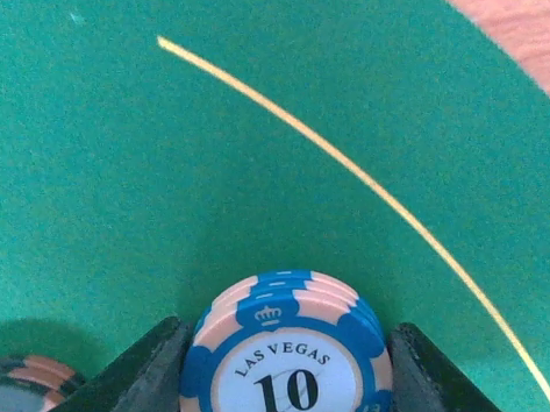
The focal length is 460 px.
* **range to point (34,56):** 9.1 cm
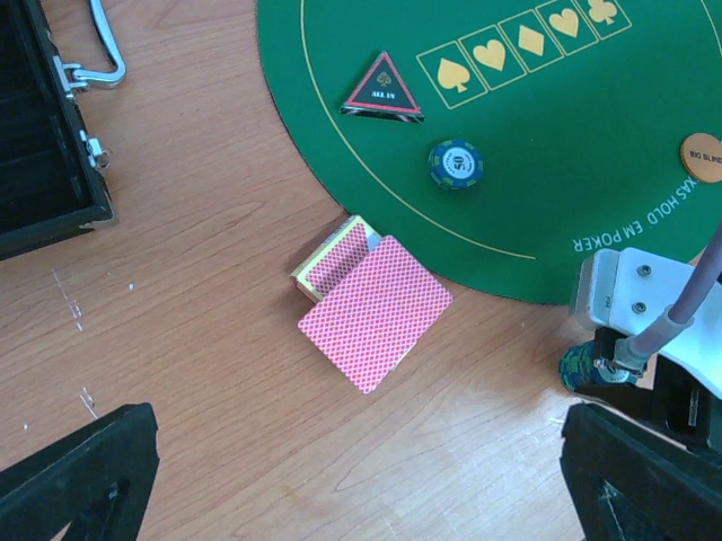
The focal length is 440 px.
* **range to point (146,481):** 9.2 cm
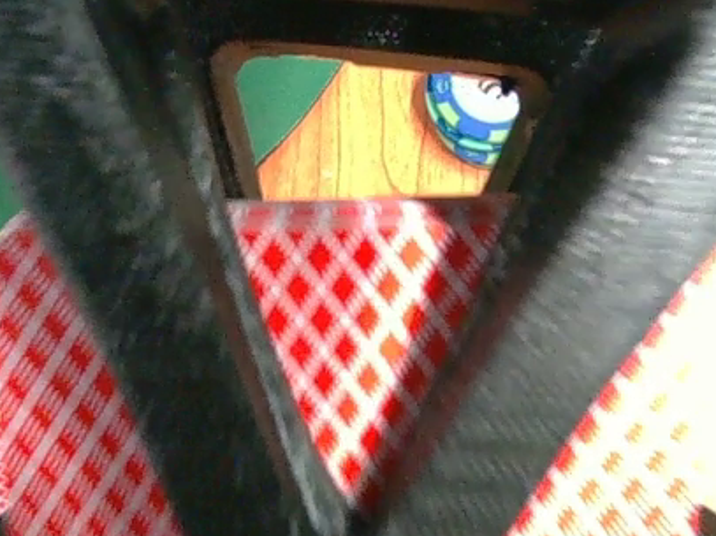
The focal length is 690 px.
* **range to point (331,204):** 6.1 cm
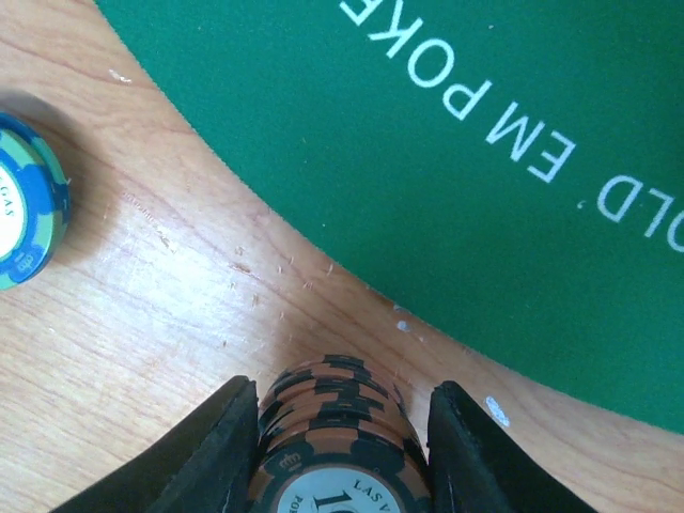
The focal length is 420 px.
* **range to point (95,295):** 11.1 cm
